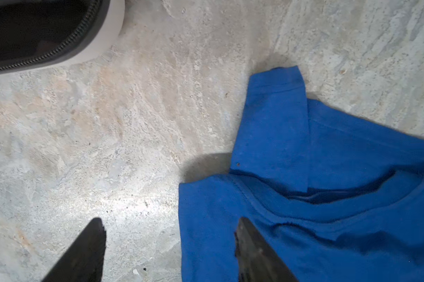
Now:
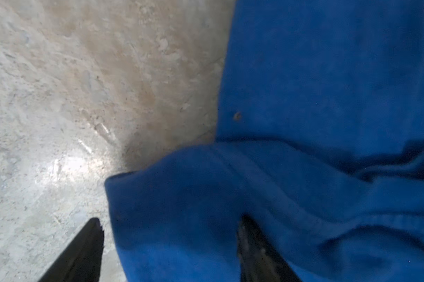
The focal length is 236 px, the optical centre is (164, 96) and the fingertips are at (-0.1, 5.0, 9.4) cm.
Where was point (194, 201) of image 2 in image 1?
[217, 200]
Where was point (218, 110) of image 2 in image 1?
[231, 161]
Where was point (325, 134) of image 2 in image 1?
[273, 177]
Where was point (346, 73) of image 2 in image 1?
[280, 154]
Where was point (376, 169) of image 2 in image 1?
[295, 196]
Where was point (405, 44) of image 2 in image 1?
[304, 146]
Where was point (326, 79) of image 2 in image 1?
[274, 155]
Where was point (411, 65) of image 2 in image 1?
[305, 155]
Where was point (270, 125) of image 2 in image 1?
[251, 170]
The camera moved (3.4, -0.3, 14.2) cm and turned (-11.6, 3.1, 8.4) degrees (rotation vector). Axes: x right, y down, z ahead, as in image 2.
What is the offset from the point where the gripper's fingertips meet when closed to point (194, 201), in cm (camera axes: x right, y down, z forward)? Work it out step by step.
Same point in image 1: (217, 200)
Lens distortion: small, but non-square pixels can throw off triangulation
Estimated depth ≈ 8.8 cm
Right of the camera ≈ 1.1 cm
Down from the camera ≈ 3.7 cm
From the fingertips = (right, down, depth) − fingertips = (1.1, 3.7, 8.8) − (-0.1, 5.0, 9.4) = (1.2, -1.3, -0.6) cm
Would the fingertips close on that exact spot? maybe
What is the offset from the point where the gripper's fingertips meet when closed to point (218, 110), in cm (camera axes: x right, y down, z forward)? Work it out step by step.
Same point in image 1: (231, 161)
Lens distortion: small
With the camera's turn undone = (231, 161) rotated by (11.6, -3.1, -8.4) degrees = (221, 102)
Shift in y = 102 − 110 = -8 px, too small to triangulate
Estimated depth ≈ 9.3 cm
Right of the camera = (x − centre x) × depth ÷ focal length = (218 − 164) × 9.3 ÷ 236 = 2.1 cm
Down from the camera = (y − centre y) × depth ÷ focal length = (110 − 96) × 9.3 ÷ 236 = 0.6 cm
From the fingertips = (right, down, depth) − fingertips = (2.1, 0.6, 9.3) − (-0.1, 5.0, 9.4) = (2.2, -4.4, -0.1) cm
Would the fingertips close on that exact spot? no
